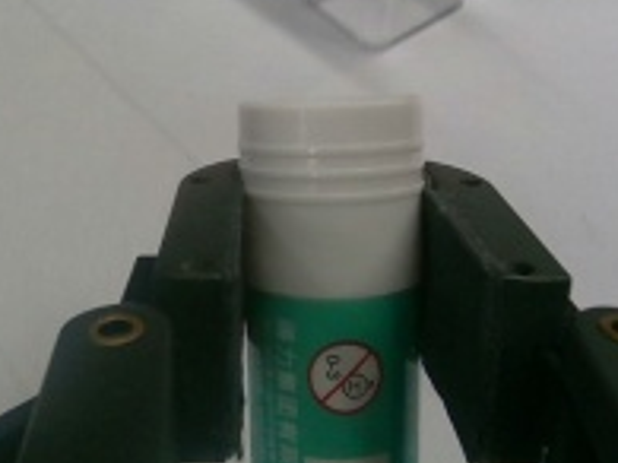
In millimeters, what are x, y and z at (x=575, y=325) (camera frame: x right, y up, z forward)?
(28, -10, 75)

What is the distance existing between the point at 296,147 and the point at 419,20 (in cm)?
23.1

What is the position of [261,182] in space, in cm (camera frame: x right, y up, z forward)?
(-0.6, 0.6, 8.9)

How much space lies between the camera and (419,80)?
0.286 meters

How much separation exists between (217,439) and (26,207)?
19.6cm

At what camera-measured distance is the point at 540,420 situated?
0.080 meters

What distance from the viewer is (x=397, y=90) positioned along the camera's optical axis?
28.3cm

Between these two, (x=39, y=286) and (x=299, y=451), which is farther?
(x=39, y=286)

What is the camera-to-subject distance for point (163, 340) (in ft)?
0.225

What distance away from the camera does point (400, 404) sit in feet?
0.310

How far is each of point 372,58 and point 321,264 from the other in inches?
8.73

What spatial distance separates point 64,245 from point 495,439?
19.1 centimetres

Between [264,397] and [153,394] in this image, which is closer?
[153,394]

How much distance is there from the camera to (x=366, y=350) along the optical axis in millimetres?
90

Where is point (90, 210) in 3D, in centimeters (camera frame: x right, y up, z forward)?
(-8.0, 0.8, 24.7)

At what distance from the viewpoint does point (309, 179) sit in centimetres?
8.6

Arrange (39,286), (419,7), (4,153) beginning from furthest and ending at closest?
(419,7) > (4,153) > (39,286)

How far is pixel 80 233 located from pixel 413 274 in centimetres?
17.5

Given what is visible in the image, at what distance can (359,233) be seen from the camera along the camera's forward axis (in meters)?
0.088

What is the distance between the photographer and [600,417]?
0.213ft

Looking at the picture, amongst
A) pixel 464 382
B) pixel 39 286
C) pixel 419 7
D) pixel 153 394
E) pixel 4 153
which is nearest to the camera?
pixel 153 394

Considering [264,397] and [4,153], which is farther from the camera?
[4,153]

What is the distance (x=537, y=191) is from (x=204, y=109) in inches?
5.19
